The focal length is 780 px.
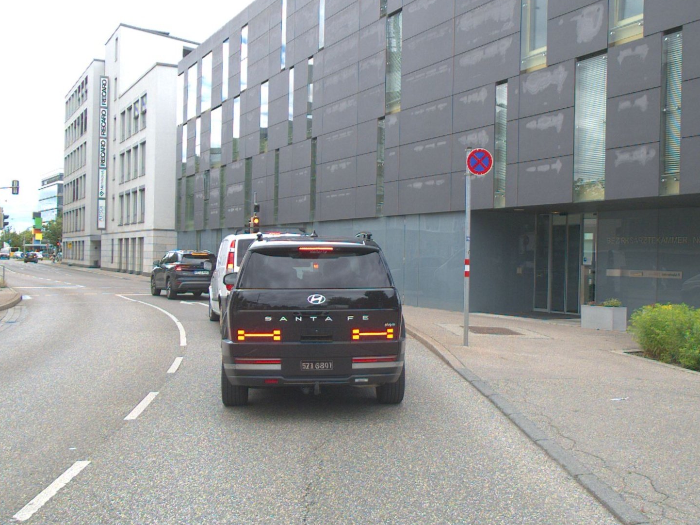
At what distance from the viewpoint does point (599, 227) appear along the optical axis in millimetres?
21281

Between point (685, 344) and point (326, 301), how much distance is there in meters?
6.72

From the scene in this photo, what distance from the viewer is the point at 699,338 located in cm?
1125

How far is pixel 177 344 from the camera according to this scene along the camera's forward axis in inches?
540

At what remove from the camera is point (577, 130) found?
59.8 ft

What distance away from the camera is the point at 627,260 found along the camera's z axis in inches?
810

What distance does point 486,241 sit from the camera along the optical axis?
22.5m

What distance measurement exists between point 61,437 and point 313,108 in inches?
1019

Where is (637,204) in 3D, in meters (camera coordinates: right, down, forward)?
(6.86, -1.33, 18.67)

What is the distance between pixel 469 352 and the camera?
11785 mm

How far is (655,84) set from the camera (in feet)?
52.9

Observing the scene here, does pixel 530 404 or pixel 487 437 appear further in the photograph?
pixel 530 404

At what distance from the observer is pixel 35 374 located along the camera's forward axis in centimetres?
1044

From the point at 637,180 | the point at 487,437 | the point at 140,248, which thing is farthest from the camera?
the point at 140,248

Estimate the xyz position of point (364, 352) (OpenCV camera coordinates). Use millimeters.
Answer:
(133, 805, 7391)

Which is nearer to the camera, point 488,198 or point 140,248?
point 488,198

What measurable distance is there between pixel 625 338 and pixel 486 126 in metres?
8.22

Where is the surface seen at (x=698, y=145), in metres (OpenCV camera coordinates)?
(6.76, -2.16, 15.20)

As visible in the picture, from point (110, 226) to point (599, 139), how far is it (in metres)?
60.7

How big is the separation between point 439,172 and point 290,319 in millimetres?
16571

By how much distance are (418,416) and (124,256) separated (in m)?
61.3

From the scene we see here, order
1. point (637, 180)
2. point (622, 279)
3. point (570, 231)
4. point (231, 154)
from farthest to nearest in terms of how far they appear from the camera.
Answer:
point (231, 154) → point (570, 231) → point (622, 279) → point (637, 180)
